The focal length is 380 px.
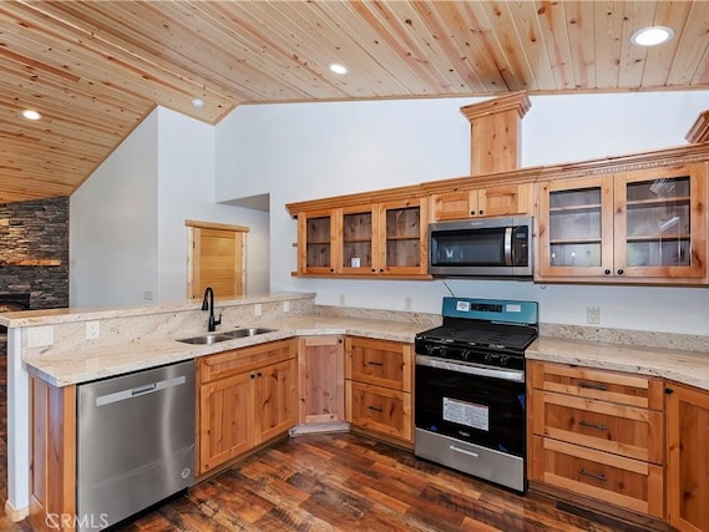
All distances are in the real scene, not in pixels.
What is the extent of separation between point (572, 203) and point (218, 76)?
10.4ft

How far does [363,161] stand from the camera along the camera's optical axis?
381cm

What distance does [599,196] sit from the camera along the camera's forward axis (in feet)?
7.73

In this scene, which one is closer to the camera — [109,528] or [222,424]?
[109,528]

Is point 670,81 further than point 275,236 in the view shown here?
No

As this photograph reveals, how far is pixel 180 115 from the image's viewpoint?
4.78 metres

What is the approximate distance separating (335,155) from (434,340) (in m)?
2.29

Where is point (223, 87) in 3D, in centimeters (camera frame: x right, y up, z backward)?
(-135, 183, -389)

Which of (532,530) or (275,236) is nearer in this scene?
(532,530)

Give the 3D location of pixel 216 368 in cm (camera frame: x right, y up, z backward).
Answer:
(-90, -67, -246)

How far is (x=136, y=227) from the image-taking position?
15.8 ft

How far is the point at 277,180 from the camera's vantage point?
4476 millimetres

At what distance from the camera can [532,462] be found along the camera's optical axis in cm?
231

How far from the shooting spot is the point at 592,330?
263cm

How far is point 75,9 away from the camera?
107 inches

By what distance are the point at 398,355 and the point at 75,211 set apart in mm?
5971

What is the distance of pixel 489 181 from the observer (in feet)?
8.96

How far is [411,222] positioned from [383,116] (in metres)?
1.19

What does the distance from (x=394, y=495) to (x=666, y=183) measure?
2476 millimetres

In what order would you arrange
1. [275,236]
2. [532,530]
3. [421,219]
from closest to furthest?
[532,530] → [421,219] → [275,236]

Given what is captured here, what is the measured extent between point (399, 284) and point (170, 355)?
204 centimetres

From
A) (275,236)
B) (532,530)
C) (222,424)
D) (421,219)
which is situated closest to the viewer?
(532,530)

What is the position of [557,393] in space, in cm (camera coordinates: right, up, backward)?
(121, -76, -224)
